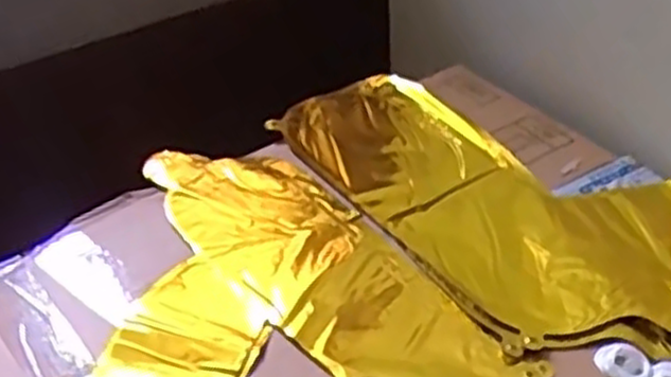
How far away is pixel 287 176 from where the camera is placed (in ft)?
2.331

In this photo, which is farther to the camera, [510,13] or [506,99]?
[510,13]

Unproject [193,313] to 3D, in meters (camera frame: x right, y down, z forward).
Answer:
(-0.099, 0.088, 0.580)

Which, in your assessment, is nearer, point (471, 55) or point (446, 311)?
point (446, 311)

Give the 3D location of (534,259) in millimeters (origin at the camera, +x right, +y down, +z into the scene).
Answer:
(149, 53, 607)

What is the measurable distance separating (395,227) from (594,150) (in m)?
0.204

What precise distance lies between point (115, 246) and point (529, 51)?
0.719 metres

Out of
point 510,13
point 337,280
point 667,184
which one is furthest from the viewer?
point 510,13

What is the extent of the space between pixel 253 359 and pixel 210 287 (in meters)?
0.075

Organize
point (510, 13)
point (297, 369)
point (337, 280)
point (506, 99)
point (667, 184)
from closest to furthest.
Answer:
point (297, 369) < point (337, 280) < point (667, 184) < point (506, 99) < point (510, 13)

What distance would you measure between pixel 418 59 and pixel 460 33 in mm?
69

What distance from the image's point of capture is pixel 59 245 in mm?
663

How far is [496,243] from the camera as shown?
24.57 inches

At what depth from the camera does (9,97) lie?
1000 mm

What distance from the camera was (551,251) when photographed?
0.611 meters

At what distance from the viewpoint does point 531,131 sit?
0.756 m

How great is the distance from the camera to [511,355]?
21.22 inches

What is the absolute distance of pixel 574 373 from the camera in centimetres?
52.4

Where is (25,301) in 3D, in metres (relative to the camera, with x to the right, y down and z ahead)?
(-0.230, 0.085, 0.625)

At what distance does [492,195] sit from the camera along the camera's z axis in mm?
671

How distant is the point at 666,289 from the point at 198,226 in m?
0.355

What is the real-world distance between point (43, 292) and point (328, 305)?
0.709 feet

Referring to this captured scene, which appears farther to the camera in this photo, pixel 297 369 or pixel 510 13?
pixel 510 13
